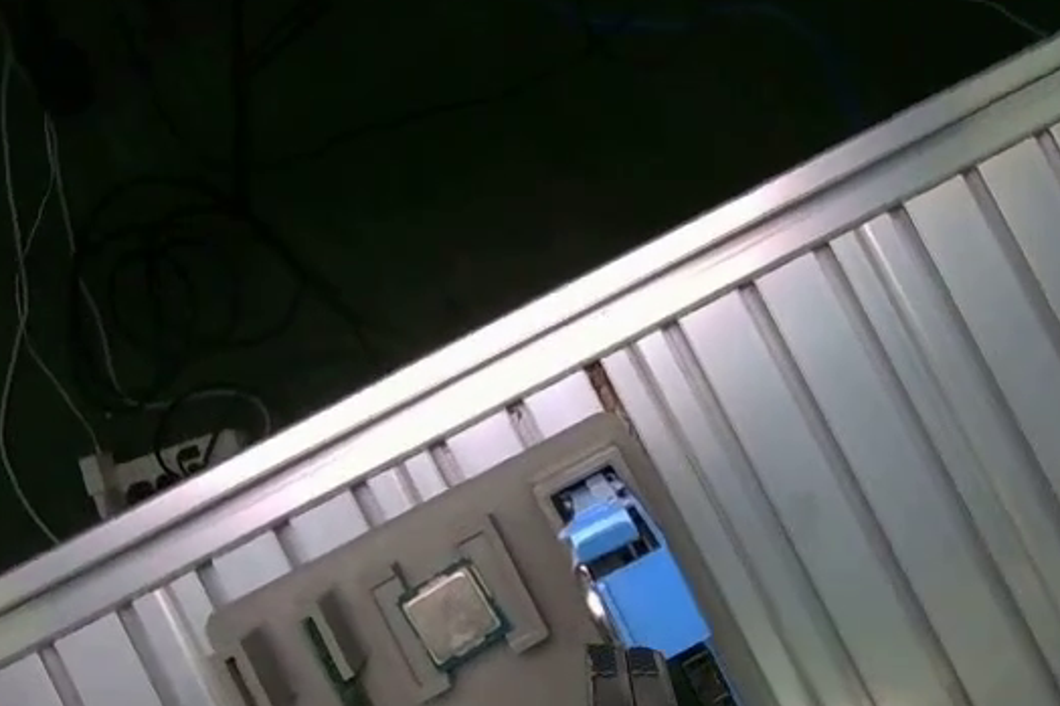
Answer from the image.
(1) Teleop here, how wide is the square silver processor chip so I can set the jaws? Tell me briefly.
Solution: 34 mm, roughly.
